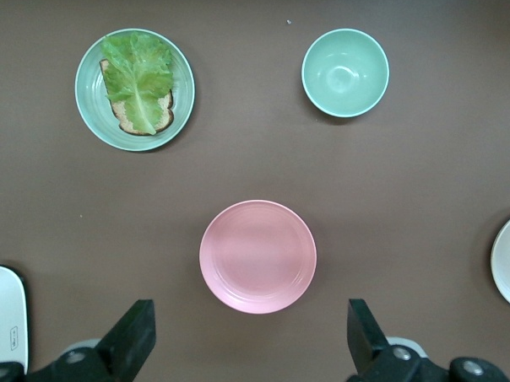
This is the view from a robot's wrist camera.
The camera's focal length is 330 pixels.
Estimate the distance between the fingertips and the pink plate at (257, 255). Measure in m.
0.411 m.

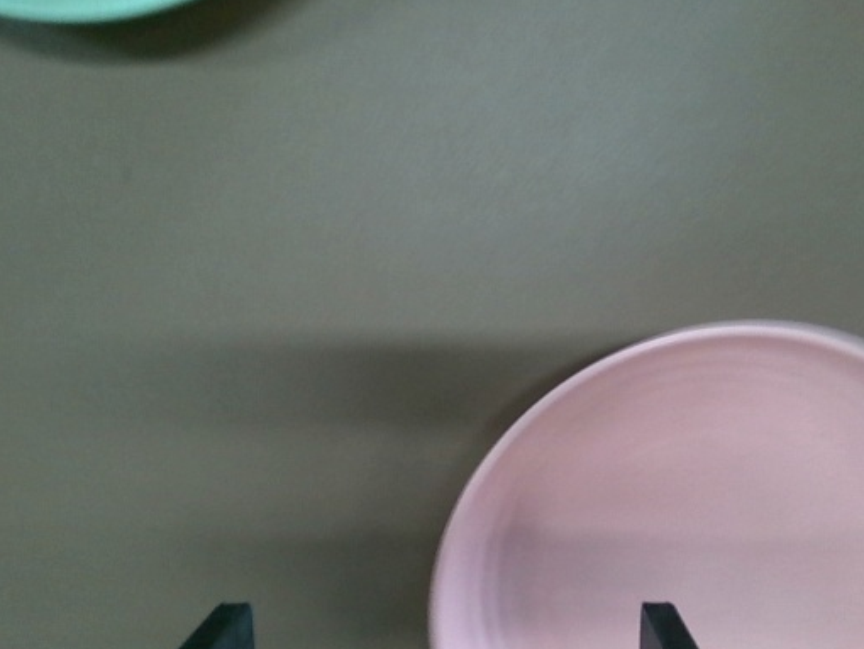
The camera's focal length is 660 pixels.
Estimate the distance between the fingertips and the pink plate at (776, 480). Measure in m.
0.128 m.

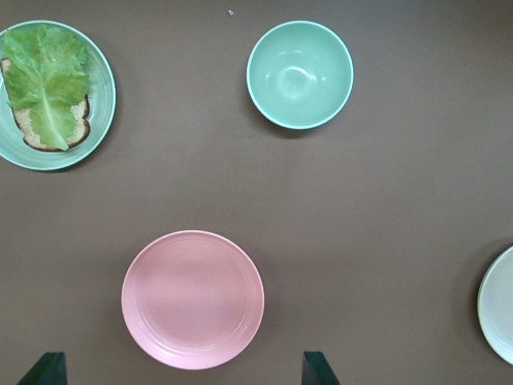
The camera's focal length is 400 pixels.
Estimate the distance between the fingertips and the pink plate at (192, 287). Measure in m.
0.408 m.

